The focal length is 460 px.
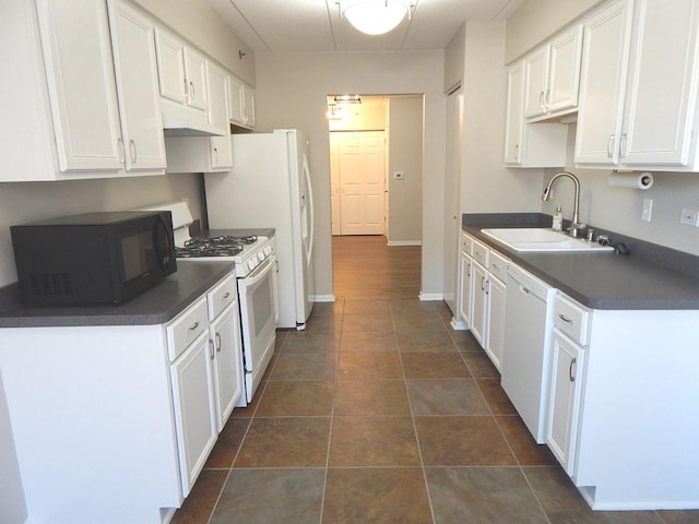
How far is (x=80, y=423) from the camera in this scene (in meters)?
1.75

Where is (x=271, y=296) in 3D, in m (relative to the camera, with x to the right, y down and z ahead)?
(-0.60, 0.26, 3.52)

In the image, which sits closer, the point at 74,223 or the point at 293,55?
the point at 74,223

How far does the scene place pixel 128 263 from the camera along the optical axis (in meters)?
1.80

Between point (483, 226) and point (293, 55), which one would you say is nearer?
point (483, 226)

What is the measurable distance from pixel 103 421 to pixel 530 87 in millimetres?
3206

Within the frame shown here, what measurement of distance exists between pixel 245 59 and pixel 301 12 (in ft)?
3.18

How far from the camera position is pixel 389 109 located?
25.6ft

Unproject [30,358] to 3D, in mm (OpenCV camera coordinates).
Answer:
(-1180, 357, 1692)

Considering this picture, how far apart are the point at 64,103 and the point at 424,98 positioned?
361cm

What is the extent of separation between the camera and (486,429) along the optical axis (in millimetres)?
2518

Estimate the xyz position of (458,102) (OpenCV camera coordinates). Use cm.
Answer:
(97, -142, 408)

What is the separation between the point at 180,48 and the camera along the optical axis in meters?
2.70

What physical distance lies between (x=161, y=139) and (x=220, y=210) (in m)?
1.50

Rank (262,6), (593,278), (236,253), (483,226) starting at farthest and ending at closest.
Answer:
(483,226)
(262,6)
(236,253)
(593,278)

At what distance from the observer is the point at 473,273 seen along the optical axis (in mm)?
3549

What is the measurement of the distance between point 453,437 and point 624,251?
1400 mm

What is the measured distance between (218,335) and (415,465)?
1168mm

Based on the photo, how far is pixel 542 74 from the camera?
298 centimetres

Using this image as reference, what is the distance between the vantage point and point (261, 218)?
383cm

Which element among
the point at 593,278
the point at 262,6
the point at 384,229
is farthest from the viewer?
the point at 384,229

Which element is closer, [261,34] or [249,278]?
[249,278]

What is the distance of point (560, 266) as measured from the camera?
225cm
